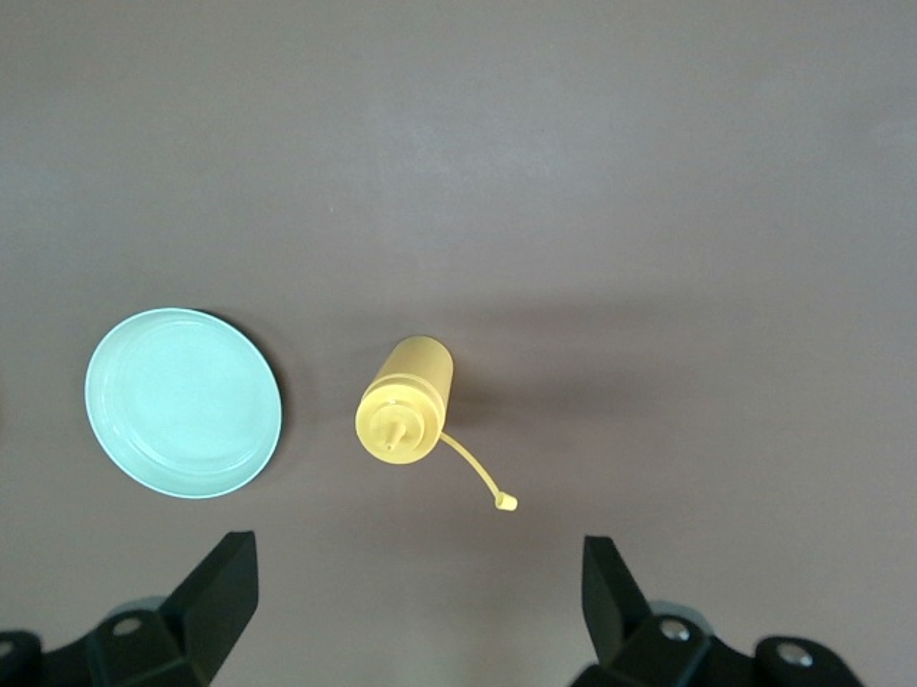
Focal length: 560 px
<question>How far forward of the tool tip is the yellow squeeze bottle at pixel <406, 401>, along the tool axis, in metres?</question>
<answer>0.227</answer>
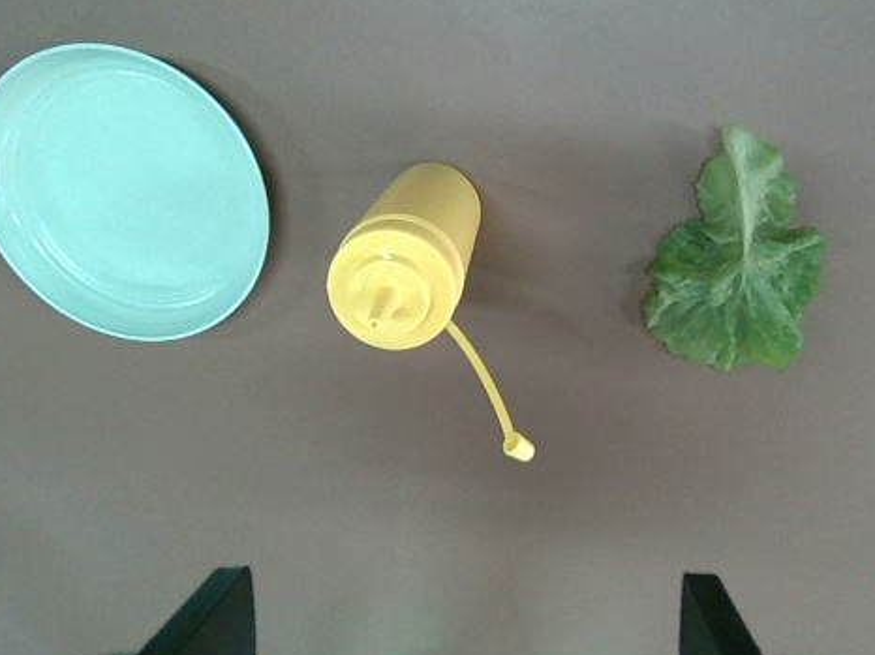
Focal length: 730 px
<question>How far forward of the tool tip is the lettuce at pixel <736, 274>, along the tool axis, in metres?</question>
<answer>0.327</answer>
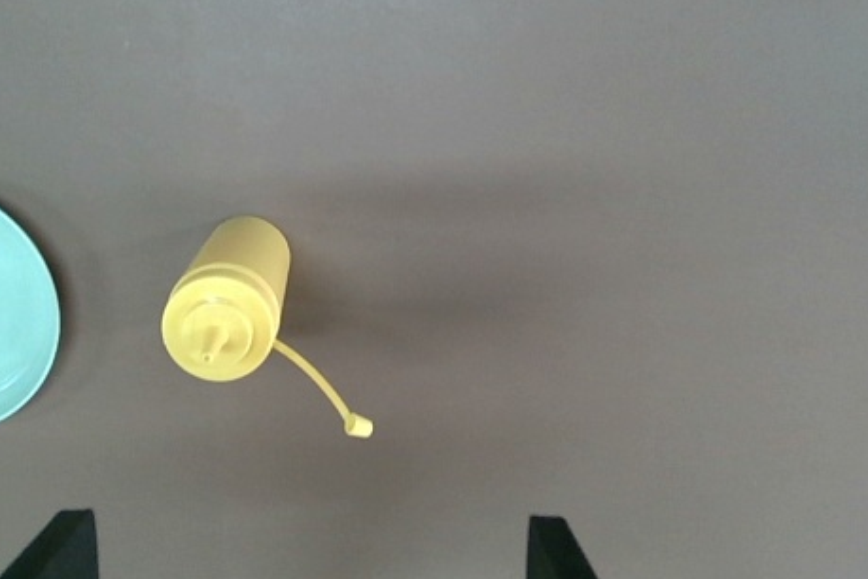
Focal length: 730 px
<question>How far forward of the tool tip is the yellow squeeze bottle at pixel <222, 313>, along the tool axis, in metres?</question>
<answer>0.230</answer>
